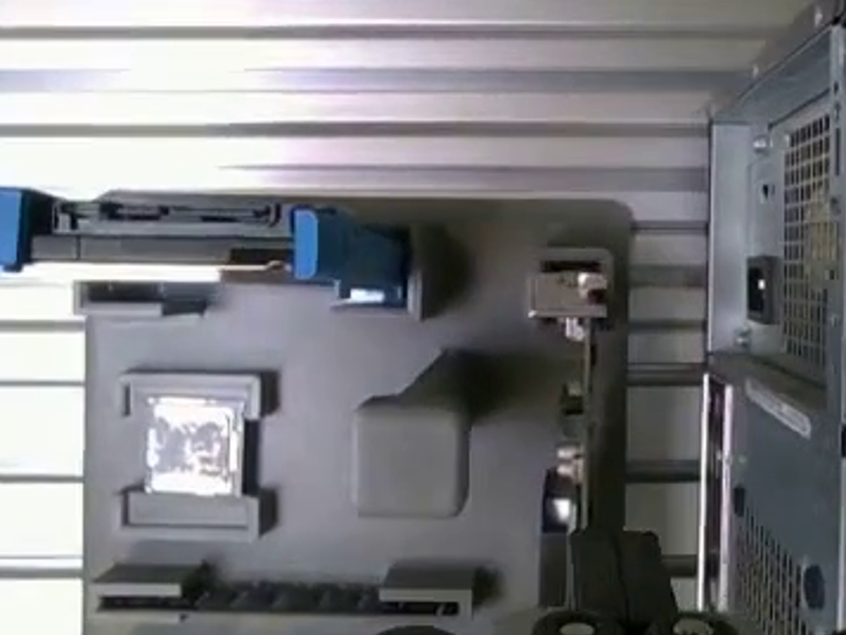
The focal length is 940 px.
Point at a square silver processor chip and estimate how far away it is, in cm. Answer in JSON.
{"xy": [193, 432], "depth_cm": 36.0}
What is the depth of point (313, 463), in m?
0.371
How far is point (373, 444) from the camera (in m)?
0.236
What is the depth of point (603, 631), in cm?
11.4
